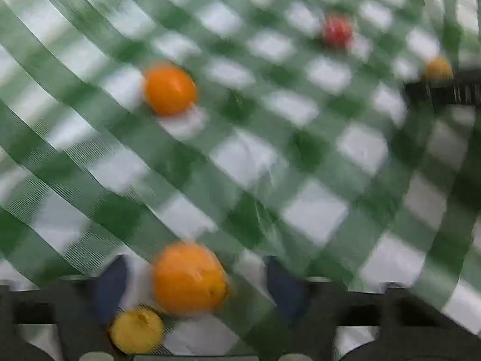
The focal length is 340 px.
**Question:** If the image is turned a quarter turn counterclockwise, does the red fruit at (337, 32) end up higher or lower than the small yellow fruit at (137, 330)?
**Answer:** Higher

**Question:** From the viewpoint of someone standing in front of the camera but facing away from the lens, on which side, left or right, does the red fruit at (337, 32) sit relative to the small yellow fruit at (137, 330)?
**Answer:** Right

